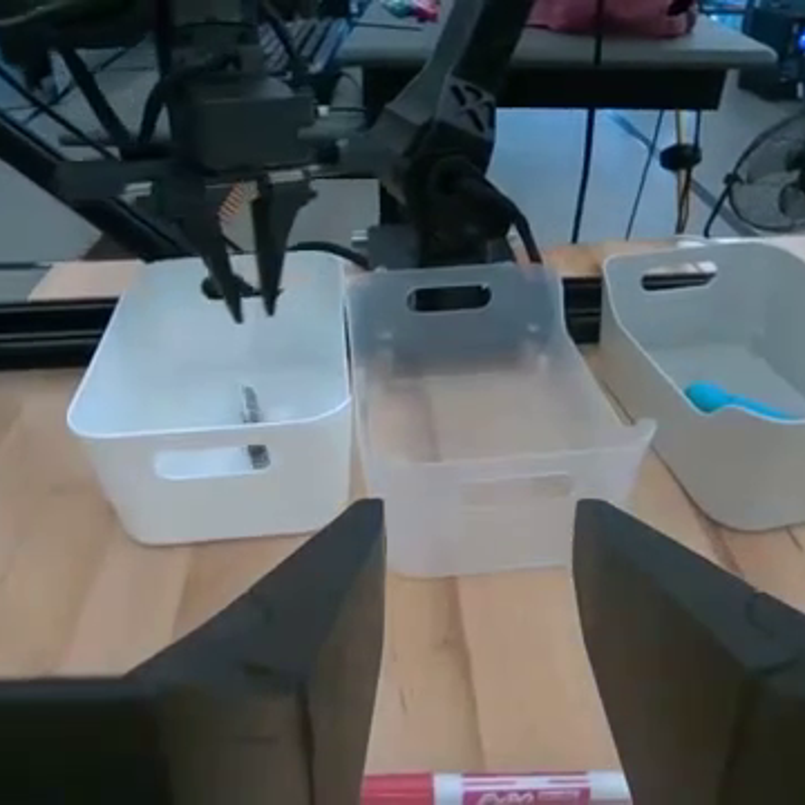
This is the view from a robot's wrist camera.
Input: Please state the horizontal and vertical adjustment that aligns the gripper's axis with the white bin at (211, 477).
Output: 4.4 in left; 4.0 in down
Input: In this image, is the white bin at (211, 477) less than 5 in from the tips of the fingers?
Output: no
